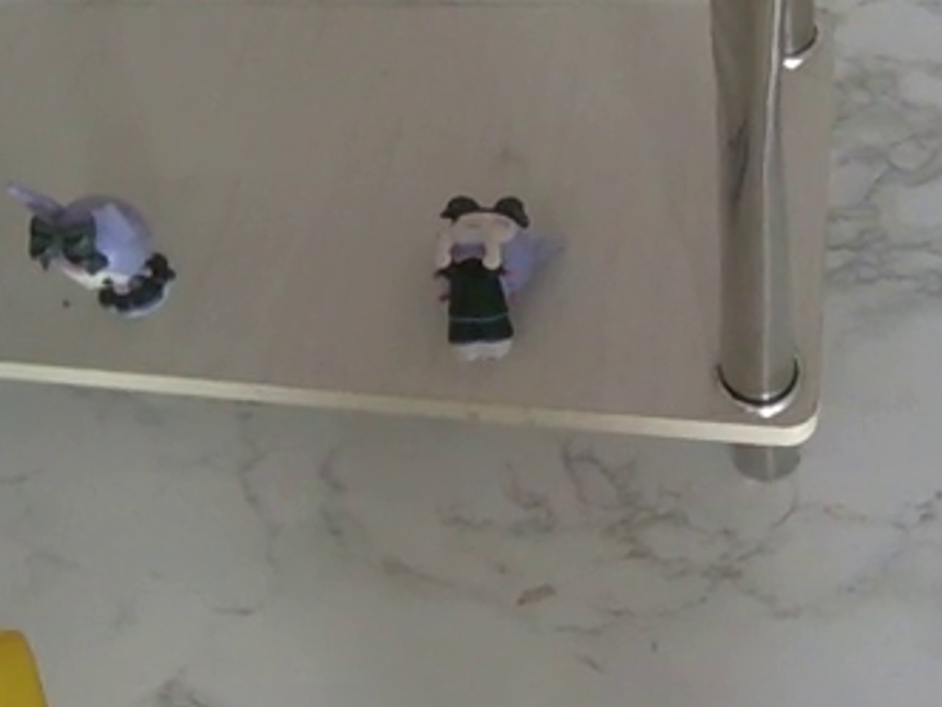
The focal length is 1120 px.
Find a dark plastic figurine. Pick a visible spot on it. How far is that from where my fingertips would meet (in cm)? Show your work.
Where the fingertips would meet: at (556, 693), depth ~ 9.3 cm
Dark plastic figurine: at (92, 239), depth ~ 40.1 cm
Ahead = object depth - fingertip depth = 40.1 - 9.3 = 30.8 cm
Right of the fingertips ~ -16.5 cm
Down from the fingertips ~ -4.4 cm
Straight-line distance = sqrt(ahead**2 + right**2 + down**2) = sqrt(30.8**2 + (-16.5)**2 + (-4.4)**2) = 35.2 cm
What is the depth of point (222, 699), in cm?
42.1
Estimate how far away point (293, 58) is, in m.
0.512
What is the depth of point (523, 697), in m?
0.405
